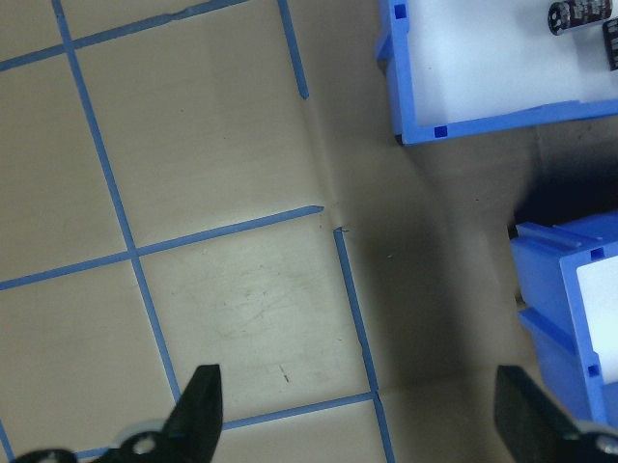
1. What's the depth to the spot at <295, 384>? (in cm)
54.4 centimeters
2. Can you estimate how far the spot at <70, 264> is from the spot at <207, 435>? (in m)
0.482 meters
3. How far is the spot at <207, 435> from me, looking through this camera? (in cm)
12.6 centimeters
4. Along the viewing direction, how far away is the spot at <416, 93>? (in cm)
46.7 centimeters
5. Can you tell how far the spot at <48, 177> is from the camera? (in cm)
51.6 centimeters
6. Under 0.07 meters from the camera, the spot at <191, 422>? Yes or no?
No
